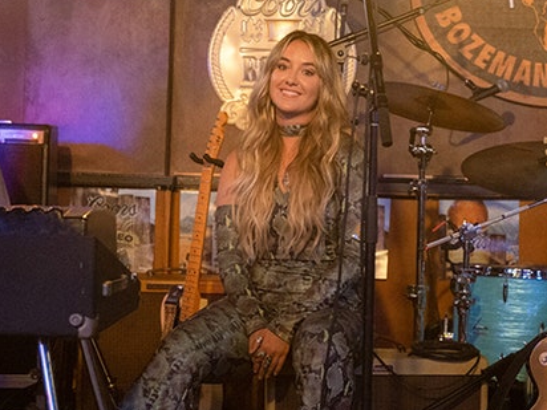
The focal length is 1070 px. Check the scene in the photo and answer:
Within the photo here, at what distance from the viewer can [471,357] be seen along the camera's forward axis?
394 centimetres

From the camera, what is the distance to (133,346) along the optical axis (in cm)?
506

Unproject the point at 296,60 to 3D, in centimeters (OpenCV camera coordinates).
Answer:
(9, -53, 391)

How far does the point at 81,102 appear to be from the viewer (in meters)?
5.84

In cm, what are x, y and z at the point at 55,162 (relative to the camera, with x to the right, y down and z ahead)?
(-105, -21, 543)

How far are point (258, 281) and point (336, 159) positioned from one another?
1.73 feet

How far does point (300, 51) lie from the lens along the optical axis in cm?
391

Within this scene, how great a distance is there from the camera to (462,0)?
5.69 m

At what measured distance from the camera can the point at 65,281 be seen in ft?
7.68

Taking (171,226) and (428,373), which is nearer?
(428,373)

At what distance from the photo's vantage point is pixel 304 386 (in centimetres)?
347

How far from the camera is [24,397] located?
545 cm

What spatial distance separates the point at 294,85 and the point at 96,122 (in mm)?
2183

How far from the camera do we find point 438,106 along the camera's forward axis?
470 centimetres

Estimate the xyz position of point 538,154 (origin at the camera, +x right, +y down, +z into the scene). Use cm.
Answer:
(99, -19, 389)

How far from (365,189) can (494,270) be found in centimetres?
185

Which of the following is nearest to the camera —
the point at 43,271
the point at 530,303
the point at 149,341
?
the point at 43,271

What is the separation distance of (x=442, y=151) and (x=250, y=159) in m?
2.02

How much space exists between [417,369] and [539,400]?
51 cm

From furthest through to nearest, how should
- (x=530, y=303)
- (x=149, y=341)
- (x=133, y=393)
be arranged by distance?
(x=149, y=341) > (x=530, y=303) > (x=133, y=393)

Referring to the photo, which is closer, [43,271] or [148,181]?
[43,271]

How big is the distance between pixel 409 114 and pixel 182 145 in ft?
4.82

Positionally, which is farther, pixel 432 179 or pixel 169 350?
pixel 432 179
